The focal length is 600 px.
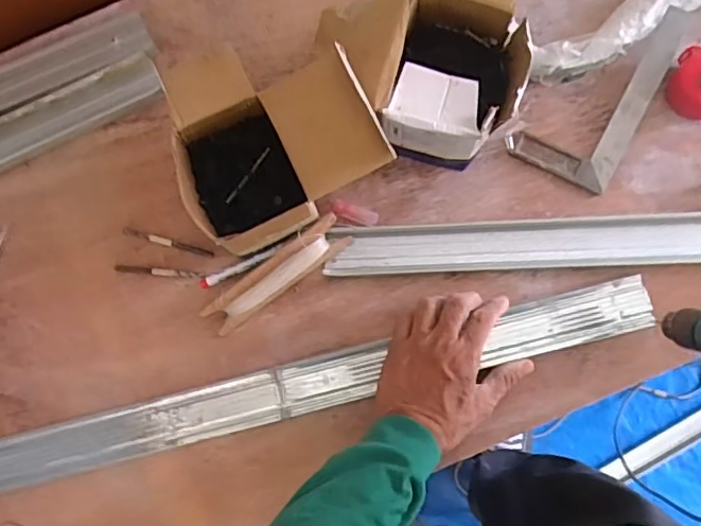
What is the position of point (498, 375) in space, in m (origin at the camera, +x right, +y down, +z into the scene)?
(0.139, 0.106, 0.566)

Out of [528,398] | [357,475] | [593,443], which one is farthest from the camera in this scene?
[593,443]

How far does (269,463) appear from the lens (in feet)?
1.926

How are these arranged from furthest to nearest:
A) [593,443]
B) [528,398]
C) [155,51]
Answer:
[593,443], [155,51], [528,398]

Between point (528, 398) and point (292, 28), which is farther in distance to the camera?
point (292, 28)

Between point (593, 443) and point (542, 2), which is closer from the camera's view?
point (542, 2)

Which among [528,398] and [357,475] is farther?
[528,398]

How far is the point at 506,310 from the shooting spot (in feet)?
1.875

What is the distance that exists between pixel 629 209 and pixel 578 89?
5.28 inches

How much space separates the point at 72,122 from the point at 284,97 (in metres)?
0.250

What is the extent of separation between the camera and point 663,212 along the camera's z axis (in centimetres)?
59.7

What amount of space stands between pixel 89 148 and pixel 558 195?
489 millimetres

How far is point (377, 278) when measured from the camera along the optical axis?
2.012 ft

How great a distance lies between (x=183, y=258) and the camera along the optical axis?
62.1 centimetres

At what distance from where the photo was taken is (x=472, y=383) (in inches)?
21.12

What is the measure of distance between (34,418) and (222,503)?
0.712 ft

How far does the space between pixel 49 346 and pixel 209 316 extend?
170 mm

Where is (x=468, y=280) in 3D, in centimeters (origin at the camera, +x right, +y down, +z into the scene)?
(11.9, 1.8, 61.0)

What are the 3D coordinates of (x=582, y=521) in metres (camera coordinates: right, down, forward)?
(0.249, 0.277, 0.647)

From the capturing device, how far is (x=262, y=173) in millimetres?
585

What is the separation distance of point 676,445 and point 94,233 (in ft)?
3.787

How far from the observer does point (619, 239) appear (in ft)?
1.941

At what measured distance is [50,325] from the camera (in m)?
0.614
